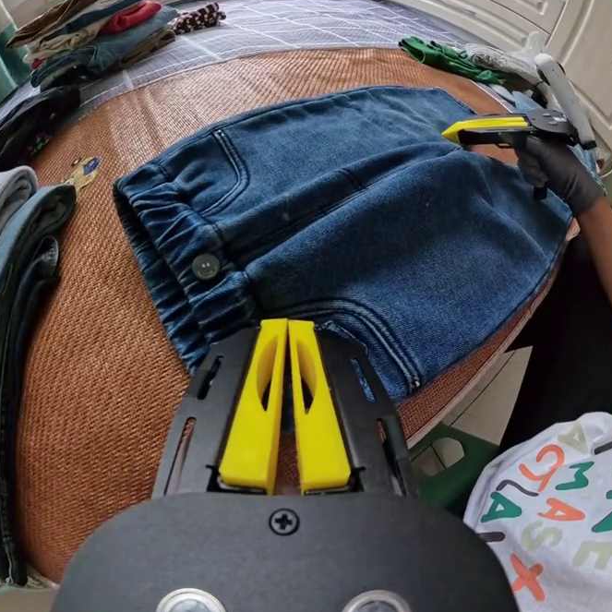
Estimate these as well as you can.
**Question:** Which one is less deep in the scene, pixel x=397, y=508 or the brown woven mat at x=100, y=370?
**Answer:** pixel x=397, y=508

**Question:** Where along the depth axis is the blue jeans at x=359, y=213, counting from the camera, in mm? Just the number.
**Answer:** 256

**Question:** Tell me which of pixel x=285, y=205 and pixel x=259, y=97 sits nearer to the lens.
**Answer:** pixel x=285, y=205

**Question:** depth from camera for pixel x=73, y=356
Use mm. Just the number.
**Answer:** 206

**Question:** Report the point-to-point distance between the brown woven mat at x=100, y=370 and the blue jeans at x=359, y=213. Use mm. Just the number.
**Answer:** 312

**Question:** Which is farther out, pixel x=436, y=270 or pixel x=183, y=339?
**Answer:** pixel x=436, y=270

